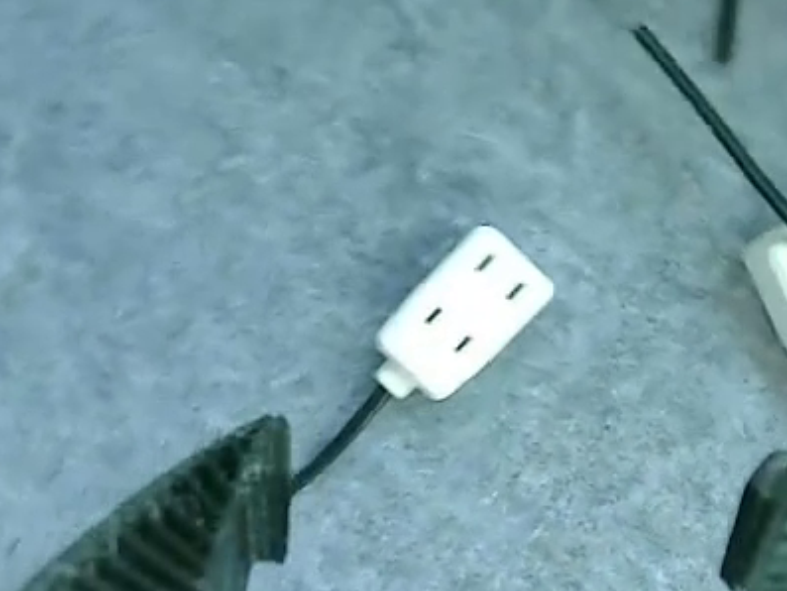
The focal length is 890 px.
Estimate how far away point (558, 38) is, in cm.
27.4
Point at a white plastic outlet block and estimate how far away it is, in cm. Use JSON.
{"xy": [456, 322], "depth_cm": 26.6}
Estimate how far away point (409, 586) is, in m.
0.286
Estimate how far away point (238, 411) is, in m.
0.277
